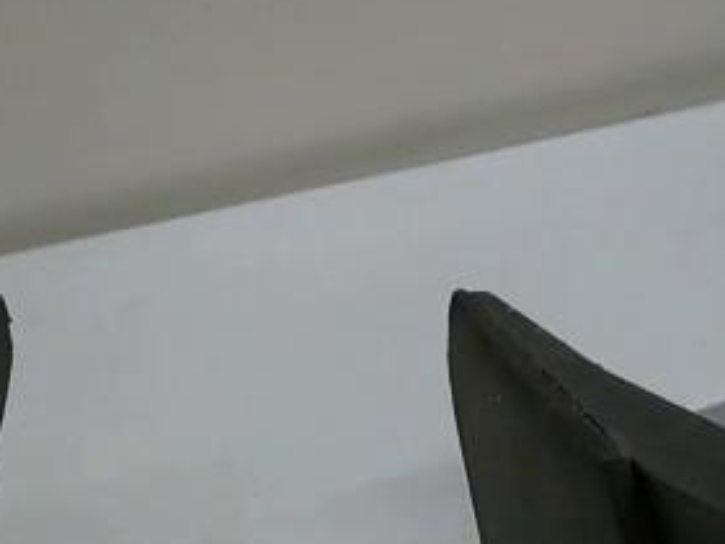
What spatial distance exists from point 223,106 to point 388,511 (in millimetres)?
206

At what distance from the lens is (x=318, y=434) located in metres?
0.409

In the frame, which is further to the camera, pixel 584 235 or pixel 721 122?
pixel 721 122

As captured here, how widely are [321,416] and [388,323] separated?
0.183 feet

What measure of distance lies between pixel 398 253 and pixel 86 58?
6.62 inches

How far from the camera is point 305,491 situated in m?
0.392

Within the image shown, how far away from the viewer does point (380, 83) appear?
497 mm

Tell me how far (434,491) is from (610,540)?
0.315 m

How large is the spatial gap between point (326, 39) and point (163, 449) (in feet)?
0.655

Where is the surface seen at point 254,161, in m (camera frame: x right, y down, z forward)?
(-0.056, -0.057, 0.509)

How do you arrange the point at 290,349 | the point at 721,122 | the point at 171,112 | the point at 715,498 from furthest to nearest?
the point at 721,122 → the point at 171,112 → the point at 290,349 → the point at 715,498

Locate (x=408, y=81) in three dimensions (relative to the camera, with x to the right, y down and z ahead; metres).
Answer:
(0.022, -0.095, 0.501)

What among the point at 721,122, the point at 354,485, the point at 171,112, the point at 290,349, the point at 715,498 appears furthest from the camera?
the point at 721,122

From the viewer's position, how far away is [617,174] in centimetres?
50.9

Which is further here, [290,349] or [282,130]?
[282,130]

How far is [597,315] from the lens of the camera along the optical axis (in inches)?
17.64

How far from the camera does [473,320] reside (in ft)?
0.435

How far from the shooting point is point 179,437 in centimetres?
41.0

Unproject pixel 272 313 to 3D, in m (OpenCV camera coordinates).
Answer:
(-0.041, 0.018, 0.453)

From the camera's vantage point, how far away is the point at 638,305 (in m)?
0.451

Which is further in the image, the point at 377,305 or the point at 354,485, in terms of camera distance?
the point at 377,305

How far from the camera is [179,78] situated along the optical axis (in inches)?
17.93

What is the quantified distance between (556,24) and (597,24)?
2.4cm
